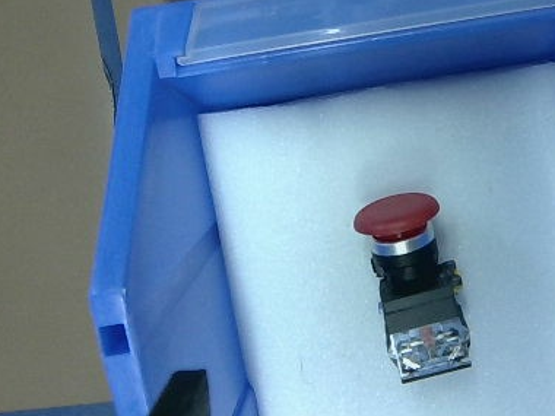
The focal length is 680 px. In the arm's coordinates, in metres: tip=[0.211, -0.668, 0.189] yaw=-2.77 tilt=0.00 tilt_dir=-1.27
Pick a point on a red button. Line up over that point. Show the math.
Red button: at (396, 218)
Spot straight below the gripper: (400, 242)
Error right in the image ≈ -0.002 m
Error up in the image ≈ 0.011 m
Image right, in the arm's axes = (cos(yaw), sin(yaw)) = (cos(-2.77), sin(-2.77)) = (-0.932, -0.363)
Image up, in the arm's axes = (-sin(yaw), cos(yaw)) = (0.363, -0.932)
Move = error right * image right + error up * image up = -0.002 * (-0.932, -0.363) + 0.011 * (0.363, -0.932) = (0.006, -0.010) m
Target = tip + move = (0.211, -0.668) + (0.006, -0.010) = (0.217, -0.678) m
Length of the move = sqrt(0.006^2 + (-0.010)^2) = 0.012 m
Lined up to begin with (within 0.02 m)? 0.012 < 0.02, so yes
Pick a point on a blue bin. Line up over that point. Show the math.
Blue bin: at (548, 2)
Spot straight below the gripper: (400, 242)
Error right in the image ≈ 0.060 m
Error up in the image ≈ 0.098 m
Image right, in the arm's axes = (cos(yaw), sin(yaw)) = (cos(-2.77), sin(-2.77)) = (-0.932, -0.363)
Image up, in the arm's axes = (-sin(yaw), cos(yaw)) = (0.363, -0.932)
Move = error right * image right + error up * image up = 0.060 * (-0.932, -0.363) + 0.098 * (0.363, -0.932) = (-0.020, -0.113) m
Target = tip + move = (0.211, -0.668) + (-0.020, -0.113) = (0.191, -0.781) m
Length of the move = sqrt((-0.020)^2 + (-0.113)^2) = 0.115 m
Lined up to begin with (within 0.02 m)? 0.115 >= 0.02, so no
